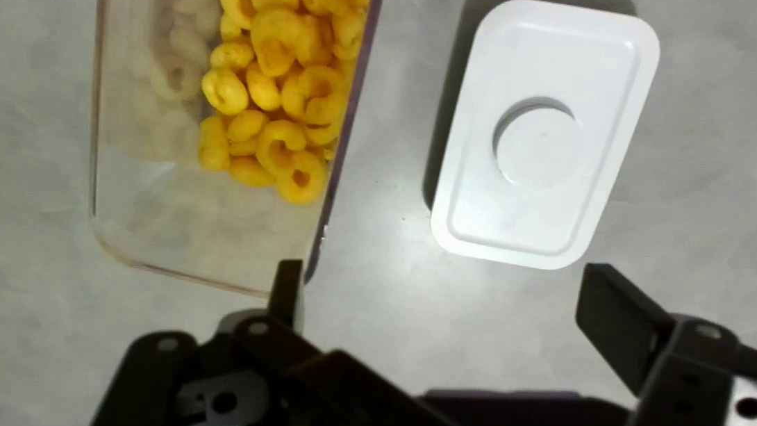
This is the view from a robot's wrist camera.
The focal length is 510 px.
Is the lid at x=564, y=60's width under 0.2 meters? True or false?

true

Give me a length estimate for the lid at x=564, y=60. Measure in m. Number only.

0.169

